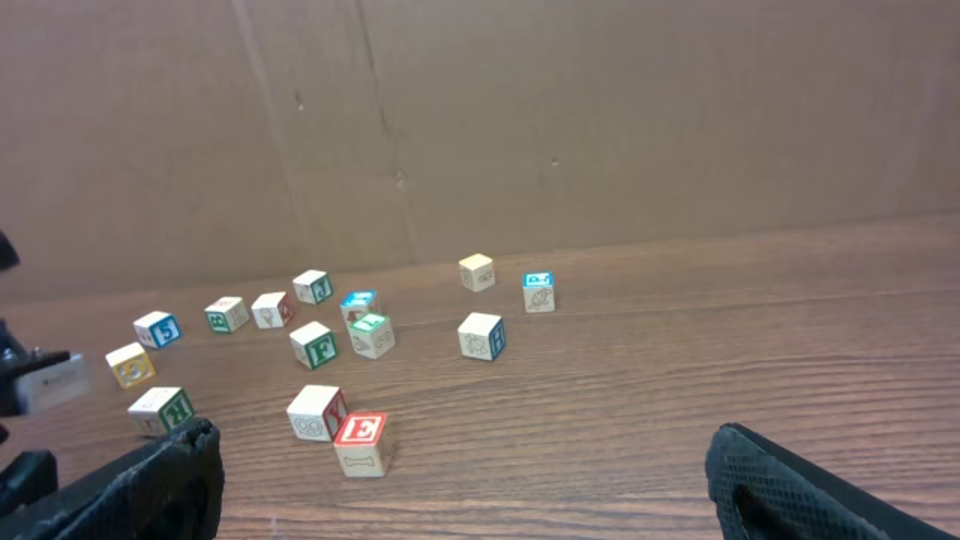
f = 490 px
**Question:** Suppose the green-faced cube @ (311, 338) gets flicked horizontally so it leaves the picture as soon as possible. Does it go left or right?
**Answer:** left

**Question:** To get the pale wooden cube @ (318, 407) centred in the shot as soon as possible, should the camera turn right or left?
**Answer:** left

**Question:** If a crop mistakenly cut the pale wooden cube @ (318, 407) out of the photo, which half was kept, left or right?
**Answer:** right

